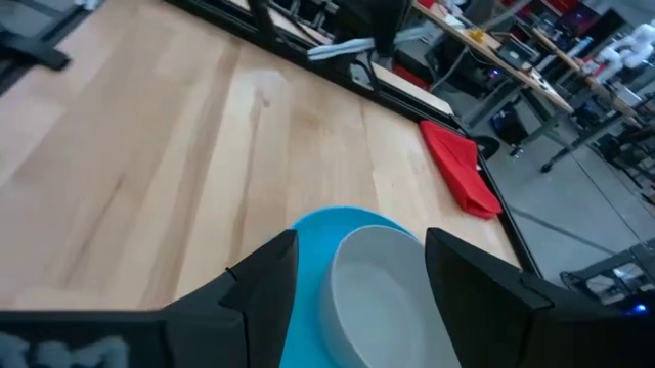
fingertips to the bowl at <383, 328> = right: 4.3 centimeters / down: 19.6 centimeters / forward: 16.4 centimeters
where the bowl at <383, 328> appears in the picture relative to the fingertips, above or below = below
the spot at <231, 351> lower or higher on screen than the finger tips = lower
